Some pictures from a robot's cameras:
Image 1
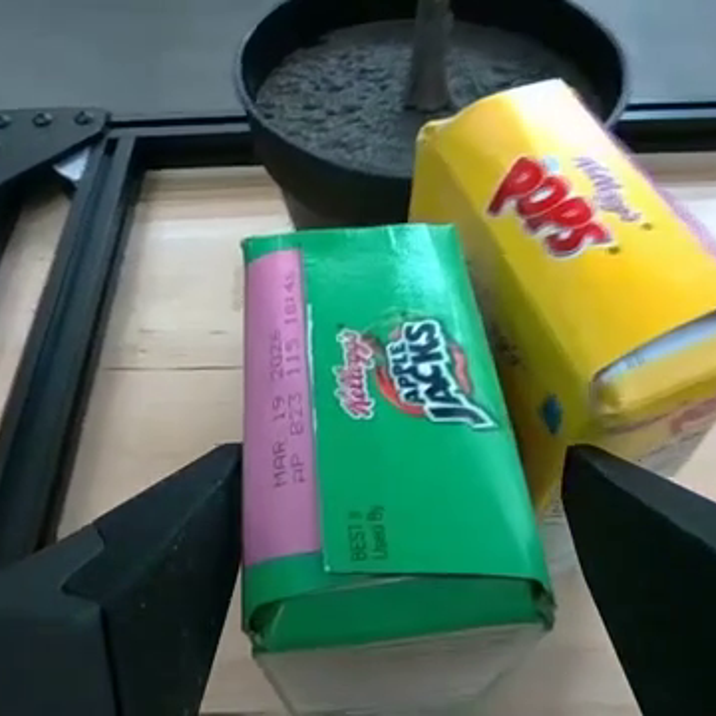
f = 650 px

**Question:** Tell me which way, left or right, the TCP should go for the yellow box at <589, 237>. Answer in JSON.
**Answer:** {"result": "right"}

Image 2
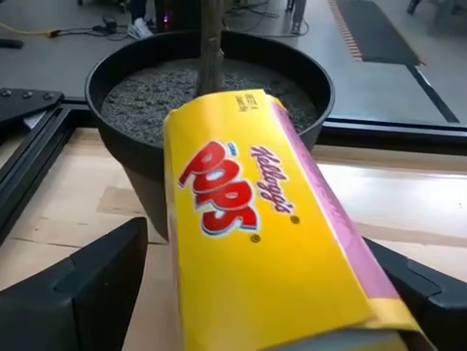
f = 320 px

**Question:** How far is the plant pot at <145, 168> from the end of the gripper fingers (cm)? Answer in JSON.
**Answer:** {"result_cm": 4.9}

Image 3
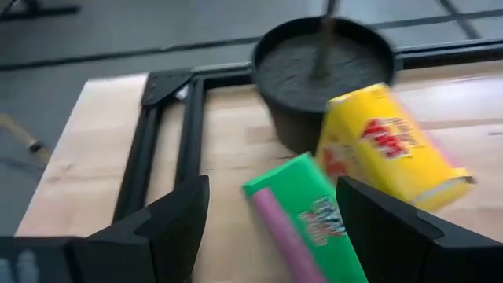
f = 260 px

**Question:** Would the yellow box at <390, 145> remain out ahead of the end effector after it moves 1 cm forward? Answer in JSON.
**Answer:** {"result": true}

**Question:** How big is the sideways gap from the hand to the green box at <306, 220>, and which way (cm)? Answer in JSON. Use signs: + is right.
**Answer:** {"right_cm": 1.5}

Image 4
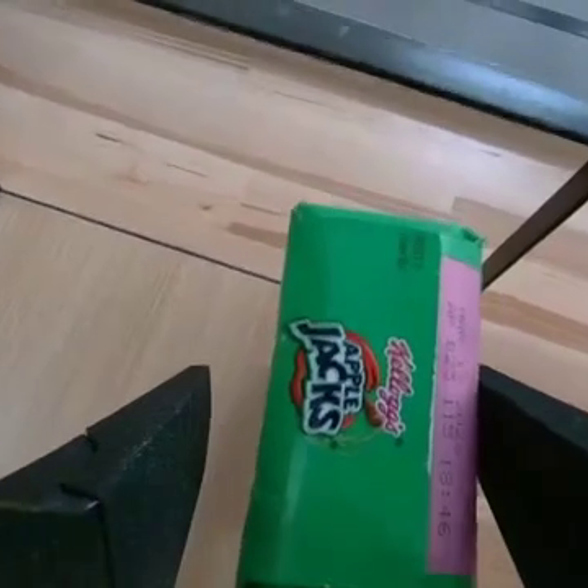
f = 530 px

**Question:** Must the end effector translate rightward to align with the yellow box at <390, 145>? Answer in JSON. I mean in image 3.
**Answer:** {"result": true}

